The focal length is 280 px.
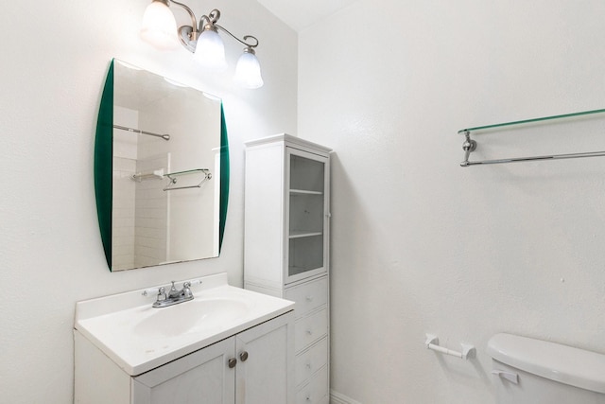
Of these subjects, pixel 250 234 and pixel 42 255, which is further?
pixel 250 234

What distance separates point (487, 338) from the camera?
1.24 meters

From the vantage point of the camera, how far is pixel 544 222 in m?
1.14

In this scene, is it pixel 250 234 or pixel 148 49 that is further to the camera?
pixel 250 234

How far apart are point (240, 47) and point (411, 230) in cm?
136

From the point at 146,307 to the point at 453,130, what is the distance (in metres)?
1.54

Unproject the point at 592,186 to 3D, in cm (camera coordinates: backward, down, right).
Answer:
(-105, -6, 107)

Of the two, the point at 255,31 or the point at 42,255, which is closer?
the point at 42,255

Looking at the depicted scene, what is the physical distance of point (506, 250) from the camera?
1.21m

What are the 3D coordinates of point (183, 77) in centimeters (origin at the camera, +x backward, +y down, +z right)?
(-131, -58, -55)

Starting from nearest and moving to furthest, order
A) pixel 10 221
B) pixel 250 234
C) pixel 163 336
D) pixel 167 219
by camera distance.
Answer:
1. pixel 10 221
2. pixel 163 336
3. pixel 167 219
4. pixel 250 234

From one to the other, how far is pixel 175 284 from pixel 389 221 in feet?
3.60

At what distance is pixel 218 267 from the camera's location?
1438 millimetres

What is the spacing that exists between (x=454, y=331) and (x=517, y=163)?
31.6 inches

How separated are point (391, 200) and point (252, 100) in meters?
0.96

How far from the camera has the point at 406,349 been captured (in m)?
1.46

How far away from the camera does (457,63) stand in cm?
135

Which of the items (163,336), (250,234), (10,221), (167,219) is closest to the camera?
(10,221)

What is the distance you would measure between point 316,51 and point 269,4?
0.38m

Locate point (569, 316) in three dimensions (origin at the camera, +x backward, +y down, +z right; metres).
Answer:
(-1.08, 0.43, 1.01)

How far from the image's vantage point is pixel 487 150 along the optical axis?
1257mm

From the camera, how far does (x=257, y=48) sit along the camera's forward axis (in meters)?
1.69

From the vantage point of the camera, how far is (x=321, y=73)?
6.03 ft
